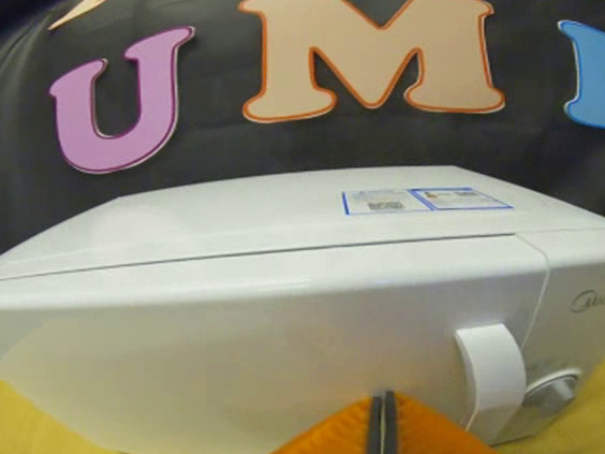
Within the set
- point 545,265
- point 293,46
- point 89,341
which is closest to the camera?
point 545,265

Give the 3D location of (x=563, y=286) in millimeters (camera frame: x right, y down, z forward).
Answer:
(102, 23, 104)

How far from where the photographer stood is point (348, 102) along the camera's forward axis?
0.430m

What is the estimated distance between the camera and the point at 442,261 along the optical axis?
10.7 cm

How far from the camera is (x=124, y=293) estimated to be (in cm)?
11.3

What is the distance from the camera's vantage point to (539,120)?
1.350ft

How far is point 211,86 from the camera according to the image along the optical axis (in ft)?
1.413

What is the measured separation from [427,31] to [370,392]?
485 millimetres

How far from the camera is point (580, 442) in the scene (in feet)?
0.545

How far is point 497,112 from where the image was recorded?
1.367 feet

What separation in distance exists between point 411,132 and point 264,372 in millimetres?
415

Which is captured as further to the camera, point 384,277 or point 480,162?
point 480,162

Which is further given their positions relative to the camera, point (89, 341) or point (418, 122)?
point (418, 122)

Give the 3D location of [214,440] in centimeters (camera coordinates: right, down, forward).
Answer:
(-5.9, 13.3, 15.7)

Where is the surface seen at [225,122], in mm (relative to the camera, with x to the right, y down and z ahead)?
(-111, -164, 450)

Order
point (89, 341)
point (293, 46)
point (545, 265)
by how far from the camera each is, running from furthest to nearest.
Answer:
point (293, 46), point (89, 341), point (545, 265)

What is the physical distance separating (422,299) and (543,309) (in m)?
0.057

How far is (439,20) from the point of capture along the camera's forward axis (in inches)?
14.67

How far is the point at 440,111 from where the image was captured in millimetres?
424

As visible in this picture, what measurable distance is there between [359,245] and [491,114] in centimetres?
42.9

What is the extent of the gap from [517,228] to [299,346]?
4.36 inches

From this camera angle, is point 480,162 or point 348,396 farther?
point 480,162

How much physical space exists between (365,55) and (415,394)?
1.455ft
